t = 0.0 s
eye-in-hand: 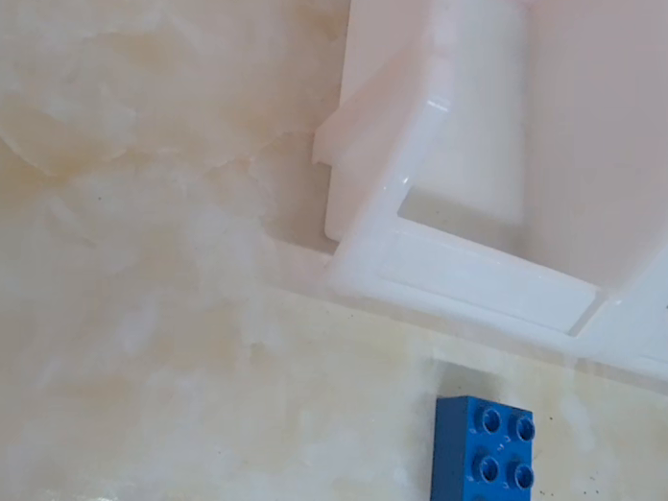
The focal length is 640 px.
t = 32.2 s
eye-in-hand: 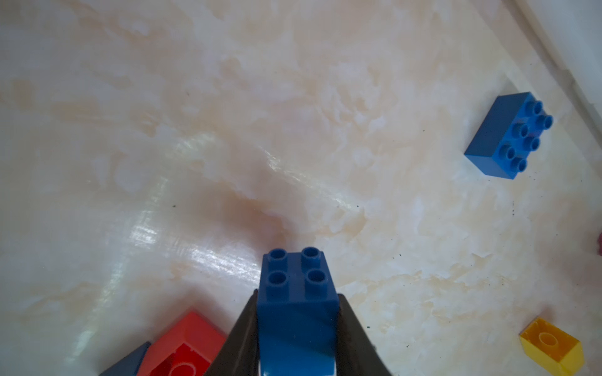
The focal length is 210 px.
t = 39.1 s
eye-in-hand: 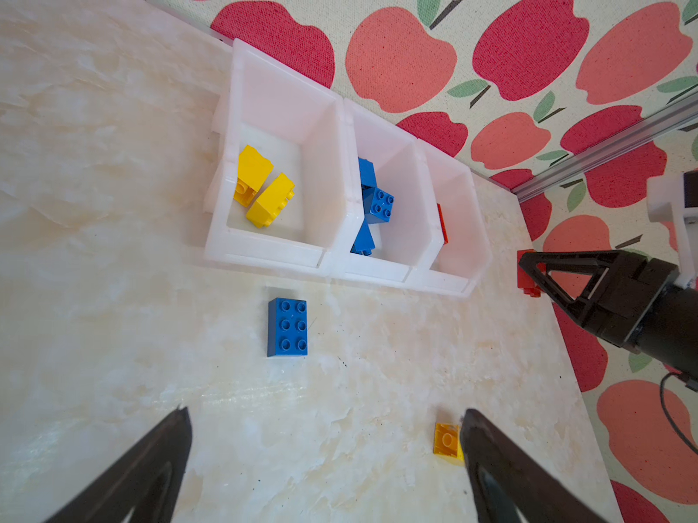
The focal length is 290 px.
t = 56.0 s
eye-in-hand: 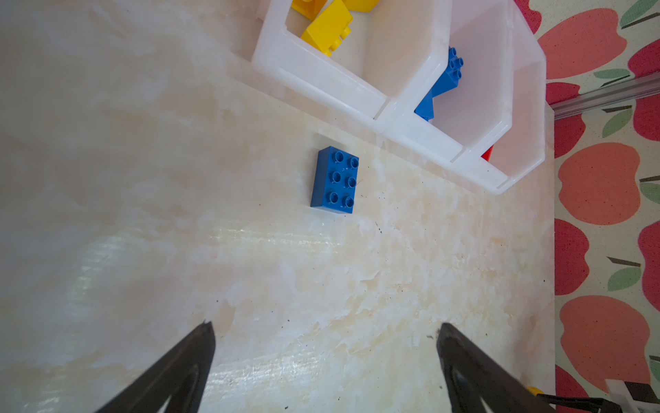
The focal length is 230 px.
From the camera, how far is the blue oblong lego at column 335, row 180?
191 millimeters
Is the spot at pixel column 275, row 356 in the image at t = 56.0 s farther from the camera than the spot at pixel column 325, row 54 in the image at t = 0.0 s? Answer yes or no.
no
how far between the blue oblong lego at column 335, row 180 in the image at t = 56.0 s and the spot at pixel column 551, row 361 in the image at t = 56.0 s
683 millimeters
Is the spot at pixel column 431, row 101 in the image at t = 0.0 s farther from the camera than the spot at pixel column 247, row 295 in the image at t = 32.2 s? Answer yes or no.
yes
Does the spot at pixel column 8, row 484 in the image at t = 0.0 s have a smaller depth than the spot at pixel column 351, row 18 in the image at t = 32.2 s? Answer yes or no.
no
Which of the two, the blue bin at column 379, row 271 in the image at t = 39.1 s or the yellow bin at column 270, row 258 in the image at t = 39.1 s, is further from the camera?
the blue bin
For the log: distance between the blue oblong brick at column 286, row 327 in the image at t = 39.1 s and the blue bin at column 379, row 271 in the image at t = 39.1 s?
122 millimeters
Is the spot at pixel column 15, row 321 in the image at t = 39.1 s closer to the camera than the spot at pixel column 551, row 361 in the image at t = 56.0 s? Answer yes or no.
yes
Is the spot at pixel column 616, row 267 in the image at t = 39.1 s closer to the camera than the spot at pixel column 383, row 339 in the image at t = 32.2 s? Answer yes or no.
no
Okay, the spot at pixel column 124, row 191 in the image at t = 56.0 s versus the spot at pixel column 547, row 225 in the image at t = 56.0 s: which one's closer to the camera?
the spot at pixel column 124, row 191 in the image at t = 56.0 s
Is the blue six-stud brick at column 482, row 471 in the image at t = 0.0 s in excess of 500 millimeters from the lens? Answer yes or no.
no
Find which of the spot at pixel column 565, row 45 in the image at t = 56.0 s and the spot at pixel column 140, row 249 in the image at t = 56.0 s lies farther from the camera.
the spot at pixel column 565, row 45 in the image at t = 56.0 s
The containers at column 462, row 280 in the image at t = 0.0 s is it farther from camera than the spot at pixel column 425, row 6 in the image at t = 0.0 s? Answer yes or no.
yes
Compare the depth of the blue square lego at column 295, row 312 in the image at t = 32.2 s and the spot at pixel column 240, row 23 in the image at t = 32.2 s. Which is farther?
the spot at pixel column 240, row 23 in the image at t = 32.2 s
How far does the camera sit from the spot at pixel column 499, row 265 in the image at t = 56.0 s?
392 millimeters
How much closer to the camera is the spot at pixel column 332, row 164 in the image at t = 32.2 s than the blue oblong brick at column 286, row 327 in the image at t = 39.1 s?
127 millimeters
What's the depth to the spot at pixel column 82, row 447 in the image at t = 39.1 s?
173 millimeters
